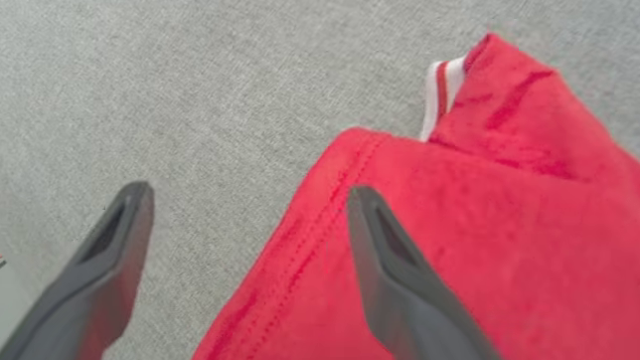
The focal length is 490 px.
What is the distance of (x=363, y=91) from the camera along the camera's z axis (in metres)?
0.211

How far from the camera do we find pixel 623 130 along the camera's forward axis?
0.579ft

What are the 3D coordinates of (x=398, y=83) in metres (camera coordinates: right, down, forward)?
(0.031, -0.040, 0.208)

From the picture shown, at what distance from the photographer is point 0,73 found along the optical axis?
1.004ft

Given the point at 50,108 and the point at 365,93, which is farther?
the point at 50,108

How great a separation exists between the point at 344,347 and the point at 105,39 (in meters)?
0.234

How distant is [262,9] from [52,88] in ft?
0.486

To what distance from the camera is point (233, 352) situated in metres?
0.151

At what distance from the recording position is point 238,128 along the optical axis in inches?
8.90

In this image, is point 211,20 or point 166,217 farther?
point 211,20

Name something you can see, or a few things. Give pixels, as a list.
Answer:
- red cloth (541, 293)

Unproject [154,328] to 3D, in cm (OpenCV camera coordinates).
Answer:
(-7.2, 6.5, 20.7)

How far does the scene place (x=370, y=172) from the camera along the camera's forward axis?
158mm

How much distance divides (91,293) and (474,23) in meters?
0.184

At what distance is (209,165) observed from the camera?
0.224 m

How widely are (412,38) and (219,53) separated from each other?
96mm

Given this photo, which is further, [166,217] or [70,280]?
[166,217]

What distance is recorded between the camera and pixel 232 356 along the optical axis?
151 millimetres
